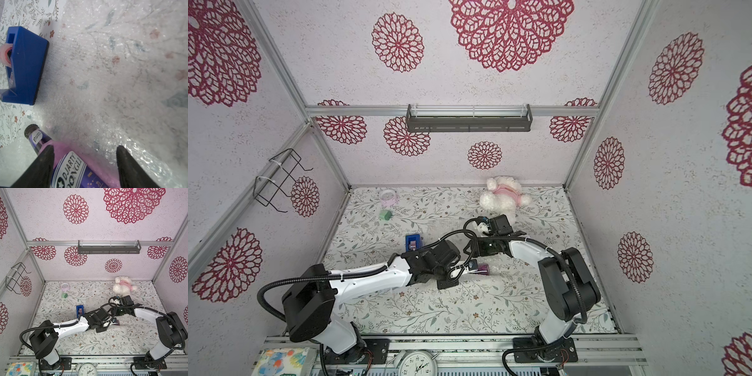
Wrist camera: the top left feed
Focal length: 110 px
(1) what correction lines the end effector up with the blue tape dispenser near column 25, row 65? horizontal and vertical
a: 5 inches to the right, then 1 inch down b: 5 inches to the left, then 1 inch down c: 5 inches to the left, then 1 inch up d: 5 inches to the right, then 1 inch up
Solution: c
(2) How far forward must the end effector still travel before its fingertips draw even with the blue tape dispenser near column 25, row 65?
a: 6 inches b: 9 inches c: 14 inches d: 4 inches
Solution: a
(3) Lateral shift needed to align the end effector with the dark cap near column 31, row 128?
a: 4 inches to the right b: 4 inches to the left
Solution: b
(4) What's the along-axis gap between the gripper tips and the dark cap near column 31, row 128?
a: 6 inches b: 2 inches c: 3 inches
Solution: c
